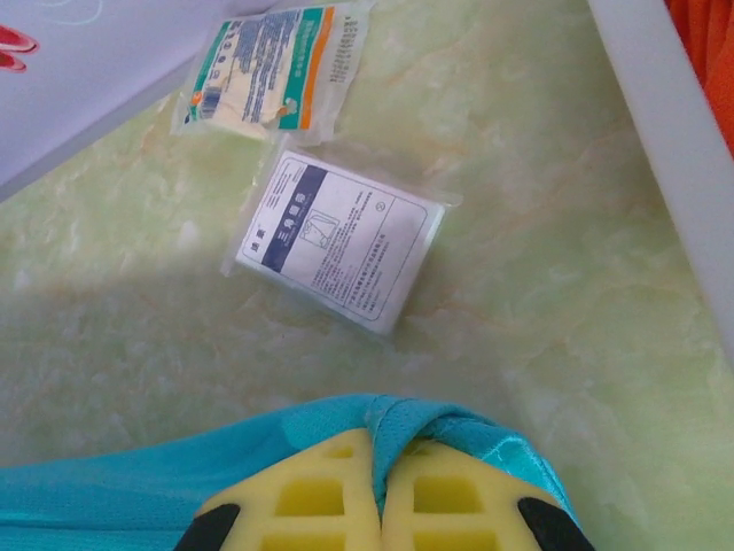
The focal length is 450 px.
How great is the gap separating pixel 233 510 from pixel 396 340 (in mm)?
164

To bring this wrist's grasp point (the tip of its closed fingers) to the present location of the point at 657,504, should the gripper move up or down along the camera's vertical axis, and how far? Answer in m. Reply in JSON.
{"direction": "down", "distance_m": 0.051}

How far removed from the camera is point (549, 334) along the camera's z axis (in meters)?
0.195

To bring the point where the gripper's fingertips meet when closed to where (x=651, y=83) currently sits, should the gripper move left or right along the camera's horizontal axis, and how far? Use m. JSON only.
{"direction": "right", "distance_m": 0.060}

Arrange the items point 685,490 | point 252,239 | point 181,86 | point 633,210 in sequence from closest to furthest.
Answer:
point 685,490 < point 633,210 < point 252,239 < point 181,86

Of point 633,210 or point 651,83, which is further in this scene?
point 633,210

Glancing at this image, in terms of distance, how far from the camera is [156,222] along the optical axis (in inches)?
12.16

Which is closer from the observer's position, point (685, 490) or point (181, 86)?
point (685, 490)

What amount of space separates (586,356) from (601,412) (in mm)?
23

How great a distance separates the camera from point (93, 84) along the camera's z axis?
1.139 ft

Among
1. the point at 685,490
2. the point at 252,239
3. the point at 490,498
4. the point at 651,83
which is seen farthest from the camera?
the point at 252,239

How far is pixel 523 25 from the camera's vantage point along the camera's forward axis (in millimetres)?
223

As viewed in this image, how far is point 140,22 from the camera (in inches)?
12.19

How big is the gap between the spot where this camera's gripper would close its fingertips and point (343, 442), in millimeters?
12

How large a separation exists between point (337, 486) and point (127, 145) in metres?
0.347

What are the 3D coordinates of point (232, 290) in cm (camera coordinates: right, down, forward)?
(-8.4, 0.9, 27.1)

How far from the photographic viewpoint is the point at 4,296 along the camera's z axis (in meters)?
0.371

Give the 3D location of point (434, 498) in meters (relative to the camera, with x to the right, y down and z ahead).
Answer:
(0.010, 0.036, 0.072)

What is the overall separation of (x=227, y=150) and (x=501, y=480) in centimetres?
27.5

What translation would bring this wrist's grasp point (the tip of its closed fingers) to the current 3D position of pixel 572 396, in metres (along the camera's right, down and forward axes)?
(0.083, 0.014, 0.094)

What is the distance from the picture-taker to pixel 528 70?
218 mm

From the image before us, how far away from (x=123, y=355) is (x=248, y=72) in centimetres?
20.5

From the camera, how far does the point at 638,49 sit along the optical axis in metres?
0.098

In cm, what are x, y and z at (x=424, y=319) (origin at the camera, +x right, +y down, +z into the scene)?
(2.7, 2.1, 21.9)

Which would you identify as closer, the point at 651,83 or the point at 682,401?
the point at 651,83

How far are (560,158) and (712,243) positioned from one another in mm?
128

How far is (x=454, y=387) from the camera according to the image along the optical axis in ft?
0.680
